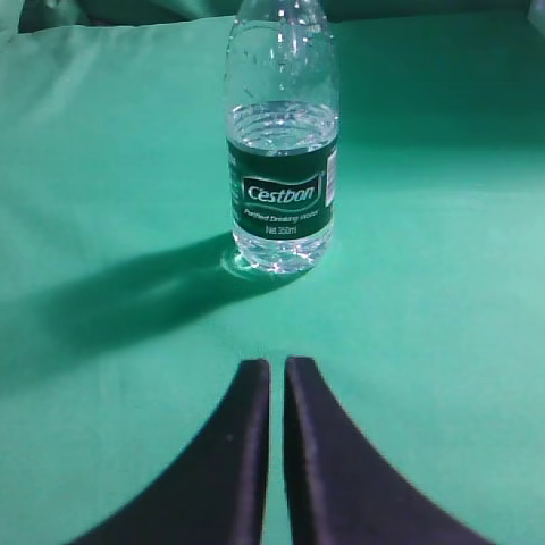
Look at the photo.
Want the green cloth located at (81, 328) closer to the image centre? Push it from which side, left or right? left
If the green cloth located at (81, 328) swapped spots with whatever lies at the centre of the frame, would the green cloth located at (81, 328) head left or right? right
